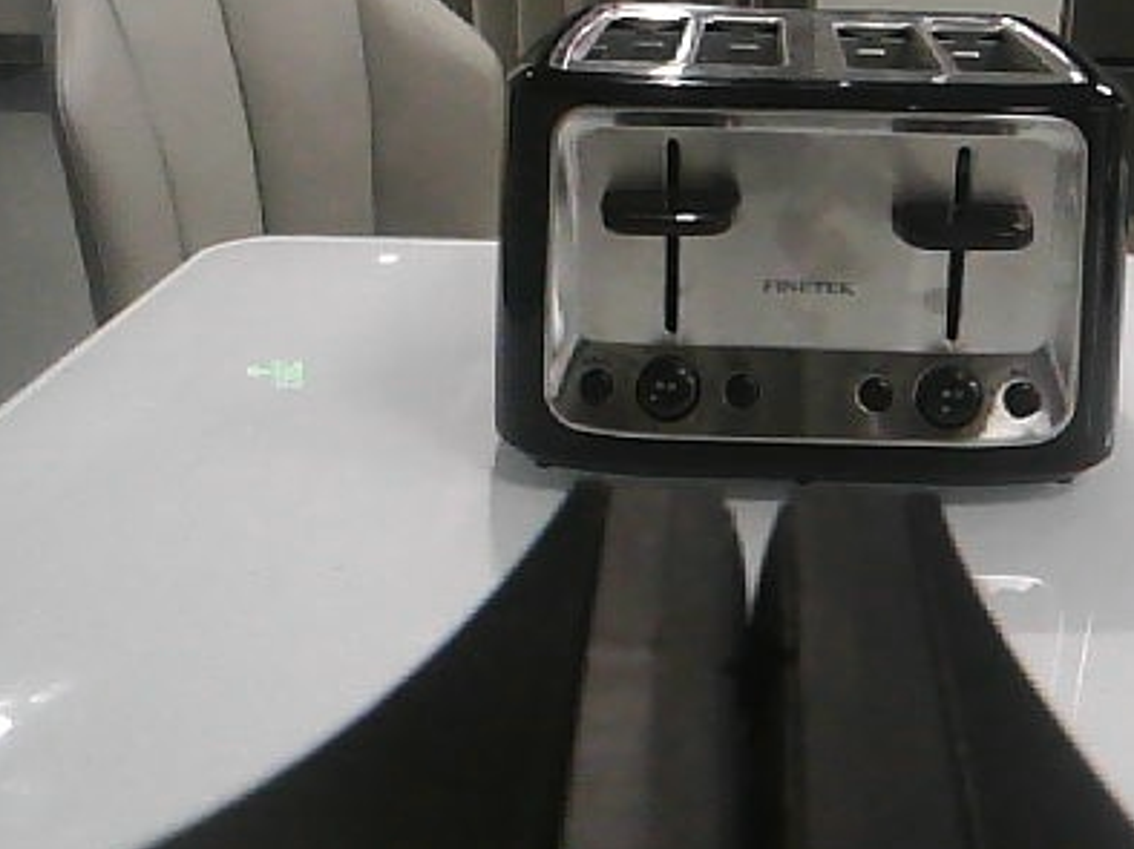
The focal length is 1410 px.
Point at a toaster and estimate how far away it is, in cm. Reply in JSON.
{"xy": [815, 246], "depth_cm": 56.8}
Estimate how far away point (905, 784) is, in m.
0.080
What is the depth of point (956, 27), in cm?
73.3
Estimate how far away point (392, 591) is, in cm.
51.4
